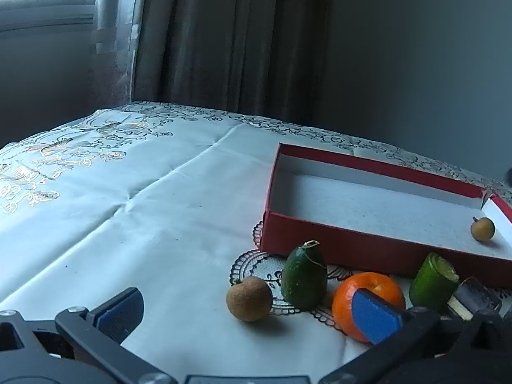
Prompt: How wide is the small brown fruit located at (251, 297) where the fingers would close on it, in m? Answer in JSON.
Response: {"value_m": 0.026}

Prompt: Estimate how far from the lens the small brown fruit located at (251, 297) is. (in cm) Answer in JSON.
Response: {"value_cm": 17.3}

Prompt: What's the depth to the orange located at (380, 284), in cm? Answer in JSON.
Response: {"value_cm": 17.3}

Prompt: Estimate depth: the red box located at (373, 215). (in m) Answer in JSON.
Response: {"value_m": 0.311}

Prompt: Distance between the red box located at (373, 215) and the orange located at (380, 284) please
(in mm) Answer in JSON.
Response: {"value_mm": 153}

